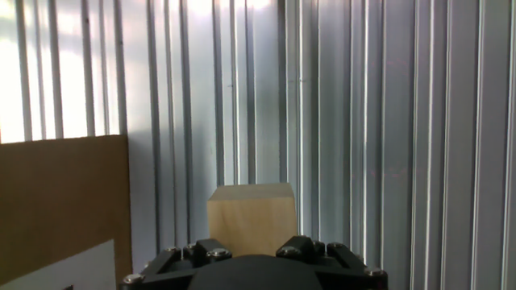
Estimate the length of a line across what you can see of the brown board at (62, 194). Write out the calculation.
Real span: about 12.3 cm
Endpoints: (61, 139), (65, 258)
Span in the image = sqrt((65 - 61)^2 + (258 - 139)^2) = 119 px
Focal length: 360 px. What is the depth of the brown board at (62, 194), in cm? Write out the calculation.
Depth = focal length * real span / span in the image = 360 * 12.3 / 119 = 37.2 cm
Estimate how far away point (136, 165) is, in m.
0.461
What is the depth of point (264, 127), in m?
0.456
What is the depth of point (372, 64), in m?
0.448
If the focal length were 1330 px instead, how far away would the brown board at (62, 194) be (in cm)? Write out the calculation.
Depth = focal length * real span / span in the image = 1330 * 12.3 / 119 = 137.5 cm
